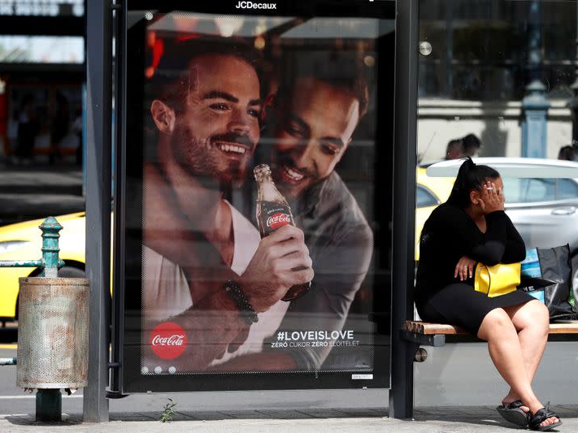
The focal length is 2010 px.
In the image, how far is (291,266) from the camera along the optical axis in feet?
35.1

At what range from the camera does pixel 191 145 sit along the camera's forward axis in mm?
10498

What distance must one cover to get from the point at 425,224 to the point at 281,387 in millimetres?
1187

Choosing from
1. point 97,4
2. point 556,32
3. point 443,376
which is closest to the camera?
point 97,4

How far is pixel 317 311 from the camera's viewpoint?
1075cm

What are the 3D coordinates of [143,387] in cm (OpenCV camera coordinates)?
(-76, 89, 1046)

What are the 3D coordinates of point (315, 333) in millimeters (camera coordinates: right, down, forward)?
(139, 625, 10752)

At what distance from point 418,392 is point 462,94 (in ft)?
8.05

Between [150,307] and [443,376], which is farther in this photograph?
[443,376]

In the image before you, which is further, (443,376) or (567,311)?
(443,376)

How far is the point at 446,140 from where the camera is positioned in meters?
11.9

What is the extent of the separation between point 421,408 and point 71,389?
2.39m

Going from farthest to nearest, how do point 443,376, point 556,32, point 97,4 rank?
point 443,376 > point 556,32 > point 97,4

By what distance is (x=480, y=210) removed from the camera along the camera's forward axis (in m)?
10.9

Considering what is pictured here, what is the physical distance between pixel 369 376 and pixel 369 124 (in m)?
1.36

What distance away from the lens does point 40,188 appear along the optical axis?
32.6 meters

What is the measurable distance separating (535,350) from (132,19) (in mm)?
2703

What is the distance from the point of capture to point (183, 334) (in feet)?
34.4

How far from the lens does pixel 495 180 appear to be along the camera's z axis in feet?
35.4

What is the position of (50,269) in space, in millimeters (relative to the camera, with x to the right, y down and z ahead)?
(-1230, 273, 10390)

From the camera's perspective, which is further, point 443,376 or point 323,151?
point 443,376

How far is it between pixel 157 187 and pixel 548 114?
2.97 m

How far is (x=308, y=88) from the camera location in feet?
35.0
